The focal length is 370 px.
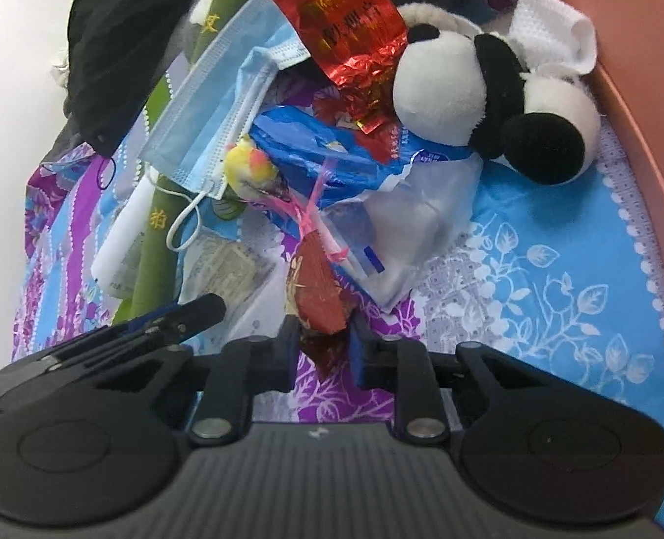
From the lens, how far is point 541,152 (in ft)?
0.396

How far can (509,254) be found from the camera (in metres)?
0.155

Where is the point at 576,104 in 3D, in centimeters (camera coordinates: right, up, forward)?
(10.4, 6.6, 11.6)

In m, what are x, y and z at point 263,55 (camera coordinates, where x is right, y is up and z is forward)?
(-0.044, 0.139, 0.206)

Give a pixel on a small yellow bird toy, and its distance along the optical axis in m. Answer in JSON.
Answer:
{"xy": [247, 168], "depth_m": 0.190}

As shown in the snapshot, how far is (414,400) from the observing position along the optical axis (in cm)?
6.9

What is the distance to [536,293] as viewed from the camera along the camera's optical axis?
0.142m

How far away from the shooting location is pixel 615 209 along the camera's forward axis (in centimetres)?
13.1

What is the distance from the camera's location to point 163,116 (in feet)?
0.708

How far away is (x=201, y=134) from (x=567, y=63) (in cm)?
23.3

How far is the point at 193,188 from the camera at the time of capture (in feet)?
0.745

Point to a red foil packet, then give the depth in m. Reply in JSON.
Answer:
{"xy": [343, 31], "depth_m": 0.166}

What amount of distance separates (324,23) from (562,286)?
176mm

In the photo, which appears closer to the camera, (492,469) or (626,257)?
(492,469)

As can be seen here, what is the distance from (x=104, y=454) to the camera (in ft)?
0.148

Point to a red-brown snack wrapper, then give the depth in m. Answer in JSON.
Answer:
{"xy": [317, 290], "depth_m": 0.143}

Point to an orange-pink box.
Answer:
(648, 94)

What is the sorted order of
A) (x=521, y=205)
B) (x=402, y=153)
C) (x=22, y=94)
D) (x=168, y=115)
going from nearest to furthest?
(x=521, y=205), (x=402, y=153), (x=168, y=115), (x=22, y=94)

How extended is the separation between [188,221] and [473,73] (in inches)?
8.60

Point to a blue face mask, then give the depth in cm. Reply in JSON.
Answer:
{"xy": [211, 119], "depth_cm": 23.0}

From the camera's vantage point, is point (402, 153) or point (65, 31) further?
point (65, 31)

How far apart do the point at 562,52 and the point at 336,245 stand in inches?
6.15

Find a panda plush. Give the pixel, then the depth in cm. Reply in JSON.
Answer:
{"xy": [485, 98], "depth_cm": 13.7}
